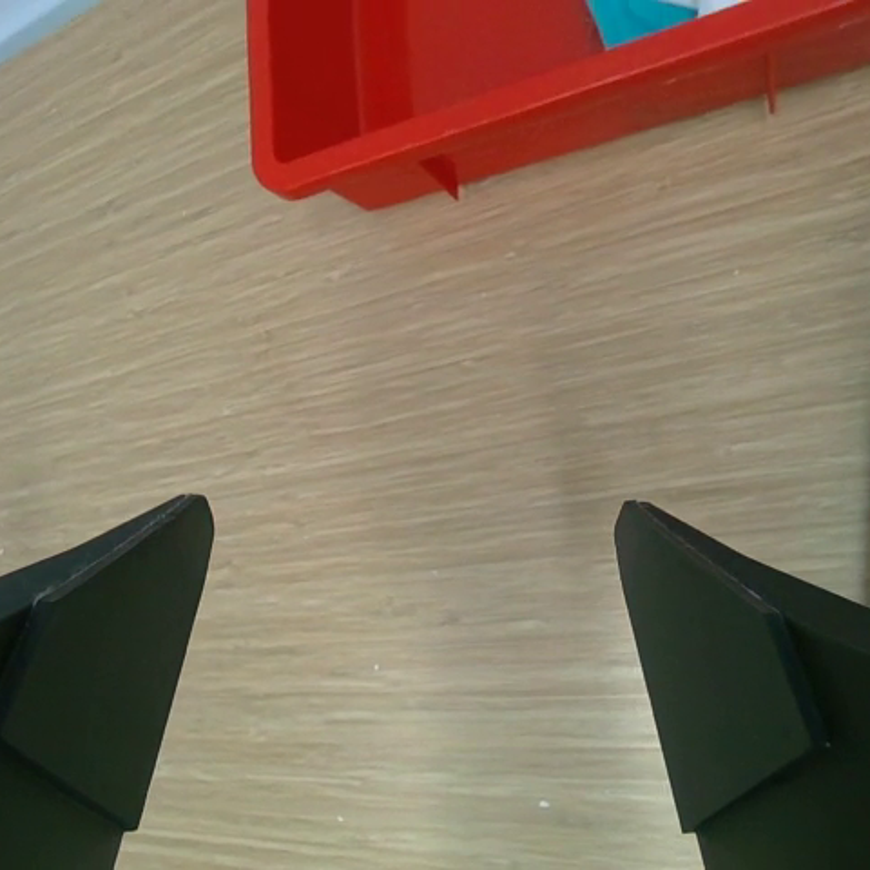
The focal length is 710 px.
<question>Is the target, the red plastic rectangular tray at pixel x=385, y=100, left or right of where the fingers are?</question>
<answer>left</answer>
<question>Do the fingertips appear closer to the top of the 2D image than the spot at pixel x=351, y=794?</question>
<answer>Yes.</answer>
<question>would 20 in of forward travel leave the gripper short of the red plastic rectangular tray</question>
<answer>No.</answer>
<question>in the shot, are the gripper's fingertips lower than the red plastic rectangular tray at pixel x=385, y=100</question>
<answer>Yes.</answer>
